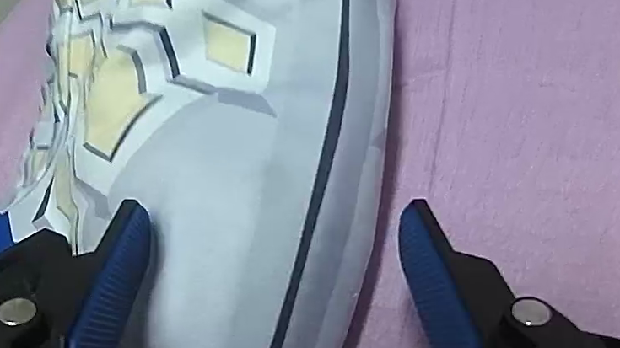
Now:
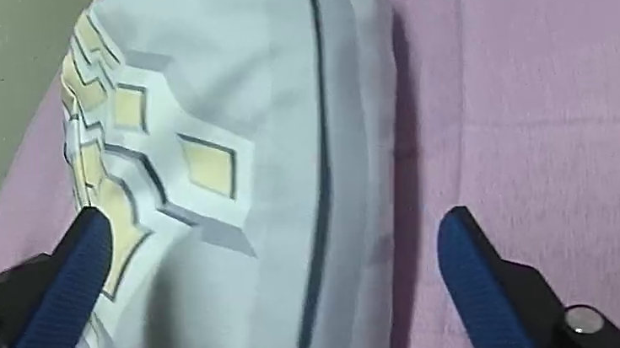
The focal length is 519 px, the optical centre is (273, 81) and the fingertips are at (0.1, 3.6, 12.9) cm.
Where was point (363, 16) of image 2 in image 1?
out of view
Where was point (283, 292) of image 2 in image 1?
[300, 150]
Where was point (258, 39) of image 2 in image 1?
out of view
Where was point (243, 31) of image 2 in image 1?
out of view
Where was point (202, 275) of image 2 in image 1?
[212, 136]
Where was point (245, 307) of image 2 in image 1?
[259, 162]
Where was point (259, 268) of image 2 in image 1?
[277, 127]
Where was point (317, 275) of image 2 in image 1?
[332, 142]
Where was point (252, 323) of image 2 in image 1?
[266, 176]
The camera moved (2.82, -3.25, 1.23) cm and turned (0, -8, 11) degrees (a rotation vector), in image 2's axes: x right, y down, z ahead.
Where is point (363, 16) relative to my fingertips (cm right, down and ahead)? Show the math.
In image 1: out of view, so can't triangulate
Depth ≈ 17.9 cm
Right of the camera = (x - centre x) × depth / focal length = (363 - 273) × 17.9 / 519 = 3.1 cm
Down from the camera = (y - centre y) × depth / focal length = (16 - 81) × 17.9 / 519 = -2.2 cm
From the fingertips = (right, down, depth) - fingertips = (3.1, -2.2, 17.9) - (0.1, 3.6, 12.9) = (3.0, -5.8, 5.0) cm
If I closed now, would that point be between the fingertips? no
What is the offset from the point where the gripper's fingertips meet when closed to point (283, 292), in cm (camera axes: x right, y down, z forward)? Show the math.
In image 1: (300, 150)
Lens distortion: too large to triangulate
Depth ≈ 12.9 cm
Right of the camera ≈ 0.3 cm
Down from the camera ≈ 5.6 cm
From the fingertips = (right, down, depth) - fingertips = (0.3, 5.6, 12.9) - (0.1, 3.6, 12.9) = (0.2, 2.0, 0.0) cm
If I closed now, would that point be between the fingertips? no
